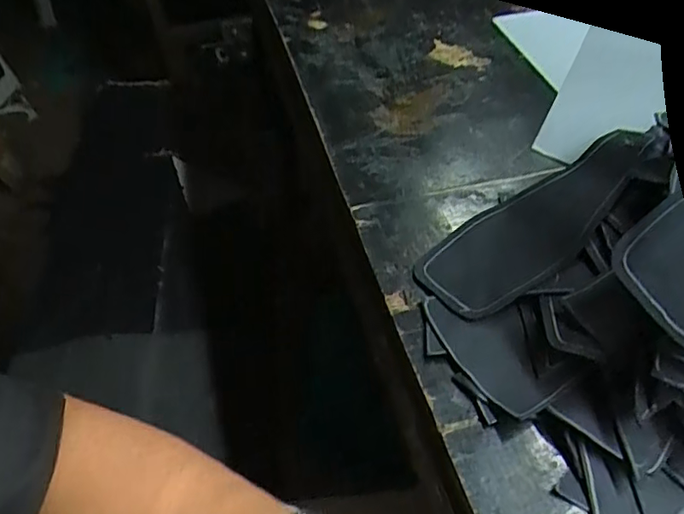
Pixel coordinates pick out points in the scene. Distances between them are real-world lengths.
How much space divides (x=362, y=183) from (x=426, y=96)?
120 millimetres

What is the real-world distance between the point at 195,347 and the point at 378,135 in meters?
0.350

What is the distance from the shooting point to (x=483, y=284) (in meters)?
0.362

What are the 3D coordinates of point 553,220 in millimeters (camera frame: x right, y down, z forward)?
(140, -24, 374)

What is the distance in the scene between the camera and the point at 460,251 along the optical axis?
38.5 cm

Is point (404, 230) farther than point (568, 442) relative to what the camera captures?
Yes

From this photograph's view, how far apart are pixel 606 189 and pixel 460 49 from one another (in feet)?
0.757

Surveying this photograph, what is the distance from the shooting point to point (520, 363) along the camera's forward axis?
12.98 inches

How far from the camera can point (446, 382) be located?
0.329 metres

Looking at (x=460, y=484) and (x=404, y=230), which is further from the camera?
(x=404, y=230)

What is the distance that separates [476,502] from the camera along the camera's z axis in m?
0.286

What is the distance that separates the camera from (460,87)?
0.499 m

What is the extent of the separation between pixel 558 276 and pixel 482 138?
0.159 meters

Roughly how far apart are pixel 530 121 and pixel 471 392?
250 mm

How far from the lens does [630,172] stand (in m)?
0.375

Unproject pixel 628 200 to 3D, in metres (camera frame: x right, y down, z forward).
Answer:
(0.186, -0.037, 0.366)

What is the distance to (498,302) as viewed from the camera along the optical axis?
0.345 meters

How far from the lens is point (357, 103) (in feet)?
1.570

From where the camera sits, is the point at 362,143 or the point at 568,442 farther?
the point at 362,143

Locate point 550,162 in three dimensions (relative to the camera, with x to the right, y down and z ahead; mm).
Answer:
(162, -73, 439)

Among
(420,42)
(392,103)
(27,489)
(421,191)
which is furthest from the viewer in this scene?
(420,42)

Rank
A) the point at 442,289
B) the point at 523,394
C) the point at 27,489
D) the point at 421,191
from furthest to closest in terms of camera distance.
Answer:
the point at 421,191 → the point at 442,289 → the point at 523,394 → the point at 27,489
